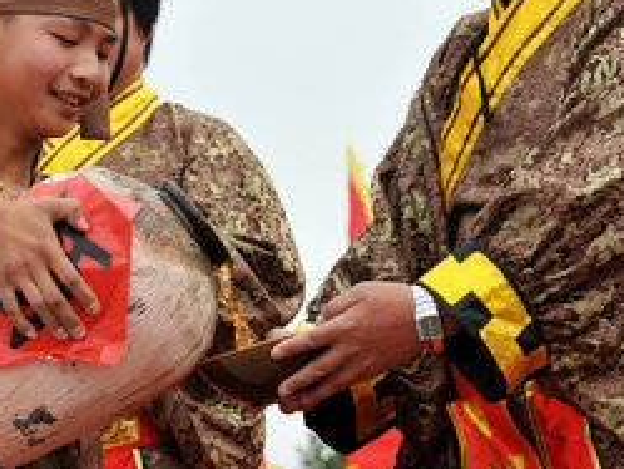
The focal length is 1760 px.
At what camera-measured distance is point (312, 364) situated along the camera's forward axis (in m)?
3.17

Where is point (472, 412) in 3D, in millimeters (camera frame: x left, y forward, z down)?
(-324, 3589, 359)

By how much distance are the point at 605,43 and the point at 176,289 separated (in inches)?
40.9

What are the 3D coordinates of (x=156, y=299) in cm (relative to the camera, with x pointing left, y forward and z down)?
(26, 292, 11)

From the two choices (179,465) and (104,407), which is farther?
(179,465)

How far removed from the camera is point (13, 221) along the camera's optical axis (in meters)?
2.83

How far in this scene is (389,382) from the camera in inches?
144

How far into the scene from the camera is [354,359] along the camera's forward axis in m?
3.19

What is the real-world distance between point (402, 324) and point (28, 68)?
2.70 ft

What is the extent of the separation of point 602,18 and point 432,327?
0.76m

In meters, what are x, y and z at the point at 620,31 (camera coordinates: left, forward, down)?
(-0.60, 3.43, -0.40)

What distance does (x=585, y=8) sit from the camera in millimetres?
3578

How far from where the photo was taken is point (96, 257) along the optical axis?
285cm

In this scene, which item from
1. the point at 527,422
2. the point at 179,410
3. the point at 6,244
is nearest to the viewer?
the point at 6,244

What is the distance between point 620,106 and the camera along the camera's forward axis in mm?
3292

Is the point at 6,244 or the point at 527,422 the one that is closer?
the point at 6,244

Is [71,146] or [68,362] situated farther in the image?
[71,146]

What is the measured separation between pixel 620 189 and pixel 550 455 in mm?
577

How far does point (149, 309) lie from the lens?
2.90 meters

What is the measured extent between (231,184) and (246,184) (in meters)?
0.05

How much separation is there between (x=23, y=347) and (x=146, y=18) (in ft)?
7.60

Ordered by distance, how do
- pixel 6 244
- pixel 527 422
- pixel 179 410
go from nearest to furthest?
pixel 6 244
pixel 527 422
pixel 179 410

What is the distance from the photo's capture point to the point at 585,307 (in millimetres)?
3187
